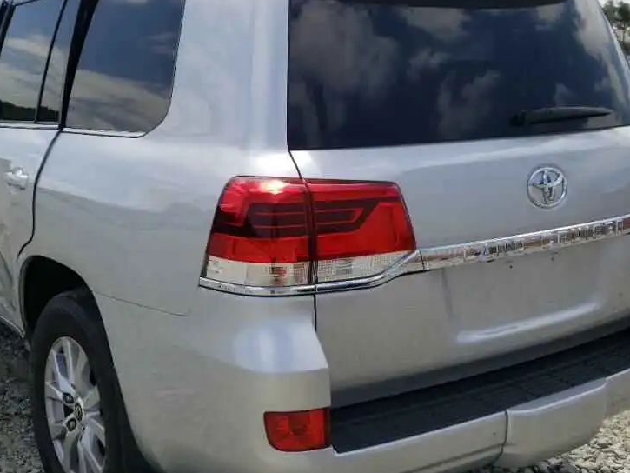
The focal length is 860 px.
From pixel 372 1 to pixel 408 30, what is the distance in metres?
0.14

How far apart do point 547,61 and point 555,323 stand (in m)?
0.84

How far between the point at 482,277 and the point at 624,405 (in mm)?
734

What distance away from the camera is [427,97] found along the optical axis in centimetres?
252

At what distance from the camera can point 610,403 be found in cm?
272

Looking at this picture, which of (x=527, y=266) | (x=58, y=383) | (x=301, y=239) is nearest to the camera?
(x=301, y=239)

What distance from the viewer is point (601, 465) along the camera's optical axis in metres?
3.70

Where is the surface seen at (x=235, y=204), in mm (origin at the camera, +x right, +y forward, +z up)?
(-206, 2237, 83)

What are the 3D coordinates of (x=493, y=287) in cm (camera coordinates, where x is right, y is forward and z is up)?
(52, 254, -15)

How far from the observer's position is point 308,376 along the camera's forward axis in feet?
7.09

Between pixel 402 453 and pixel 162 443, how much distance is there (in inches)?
27.9

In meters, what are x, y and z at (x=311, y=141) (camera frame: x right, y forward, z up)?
(-0.01, 2.31, 0.25)

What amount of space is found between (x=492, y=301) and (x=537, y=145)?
0.50 meters

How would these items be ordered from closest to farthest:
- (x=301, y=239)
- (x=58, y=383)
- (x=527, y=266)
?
(x=301, y=239) → (x=527, y=266) → (x=58, y=383)

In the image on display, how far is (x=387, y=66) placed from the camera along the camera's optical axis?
8.12 feet

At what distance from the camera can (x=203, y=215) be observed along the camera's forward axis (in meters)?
2.31

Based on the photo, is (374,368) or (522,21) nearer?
(374,368)

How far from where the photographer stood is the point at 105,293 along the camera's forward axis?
8.76 feet

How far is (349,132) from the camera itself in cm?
236

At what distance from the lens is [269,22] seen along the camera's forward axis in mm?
2394

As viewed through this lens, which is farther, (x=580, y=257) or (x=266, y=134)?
(x=580, y=257)

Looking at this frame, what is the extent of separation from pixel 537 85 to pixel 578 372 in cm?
91
